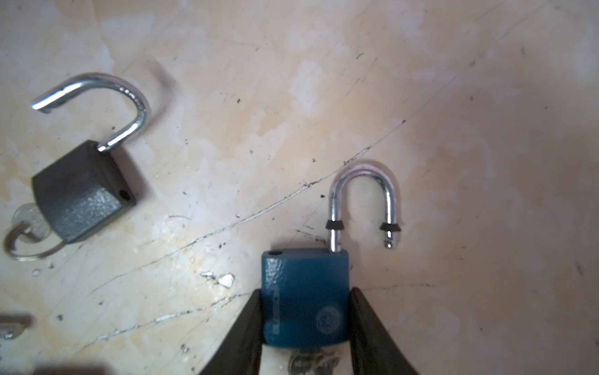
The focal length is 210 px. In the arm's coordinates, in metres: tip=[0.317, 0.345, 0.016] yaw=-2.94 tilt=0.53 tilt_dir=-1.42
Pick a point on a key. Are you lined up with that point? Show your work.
Key: pixel (308, 360)
Going straight down, the gripper lands at: (301, 303)
Offset right in the image ≈ 0.003 m
Offset up in the image ≈ -0.024 m
Image right, in the arm's axes = (cos(yaw), sin(yaw)) = (cos(-2.94), sin(-2.94)) = (-0.980, -0.200)
Image up, in the arm's axes = (-sin(yaw), cos(yaw)) = (0.200, -0.980)
Move = offset right × image right + offset up × image up = 0.003 × (-0.980, -0.200) + (-0.024) × (0.200, -0.980) = (-0.008, 0.023) m
Goal = tip + move = (0.317, 0.345) + (-0.008, 0.023) = (0.309, 0.368) m
Distance to move = √((-0.008)² + 0.023²) = 0.024 m
Lined up (within 0.02 m)? 0.024 ≥ 0.02, so no
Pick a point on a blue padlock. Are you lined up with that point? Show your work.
Blue padlock: pixel (305, 276)
Going straight down, the gripper lands at: (301, 303)
Offset right in the image ≈ 0.001 m
Offset up in the image ≈ 0.015 m
Image right, in the arm's axes = (cos(yaw), sin(yaw)) = (cos(-2.94), sin(-2.94)) = (-0.980, -0.200)
Image up, in the arm's axes = (-sin(yaw), cos(yaw)) = (0.200, -0.980)
Move = offset right × image right + offset up × image up = 0.001 × (-0.980, -0.200) + 0.015 × (0.200, -0.980) = (0.002, -0.015) m
Goal = tip + move = (0.317, 0.345) + (0.002, -0.015) = (0.319, 0.330) m
Distance to move = √(0.002² + (-0.015)²) = 0.015 m
Lined up (within 0.02 m)? 0.015 < 0.02, so yes
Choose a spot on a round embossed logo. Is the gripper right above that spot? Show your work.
Round embossed logo: pixel (327, 321)
Going straight down, the gripper lands at: (301, 303)
Offset right in the image ≈ 0.010 m
Offset up in the image ≈ -0.002 m
Image right, in the arm's axes = (cos(yaw), sin(yaw)) = (cos(-2.94), sin(-2.94)) = (-0.980, -0.200)
Image up, in the arm's axes = (-sin(yaw), cos(yaw)) = (0.200, -0.980)
Move = offset right × image right + offset up × image up = 0.010 × (-0.980, -0.200) + (-0.002) × (0.200, -0.980) = (-0.010, 0.000) m
Goal = tip + move = (0.317, 0.345) + (-0.010, 0.000) = (0.307, 0.345) m
Distance to move = √((-0.010)² + 0.000²) = 0.010 m
Lined up (within 0.02 m)? 0.010 < 0.02, so yes
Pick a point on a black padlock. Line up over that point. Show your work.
Black padlock: pixel (81, 191)
Going straight down, the gripper lands at: (301, 303)
Offset right in the image ≈ -0.090 m
Offset up in the image ≈ 0.048 m
Image right, in the arm's axes = (cos(yaw), sin(yaw)) = (cos(-2.94), sin(-2.94)) = (-0.980, -0.200)
Image up, in the arm's axes = (-sin(yaw), cos(yaw)) = (0.200, -0.980)
Move = offset right × image right + offset up × image up = -0.090 × (-0.980, -0.200) + 0.048 × (0.200, -0.980) = (0.098, -0.029) m
Goal = tip + move = (0.317, 0.345) + (0.098, -0.029) = (0.415, 0.316) m
Distance to move = √(0.098² + (-0.029)²) = 0.102 m
Already lined up (within 0.02 m)? 0.102 ≥ 0.02, so no
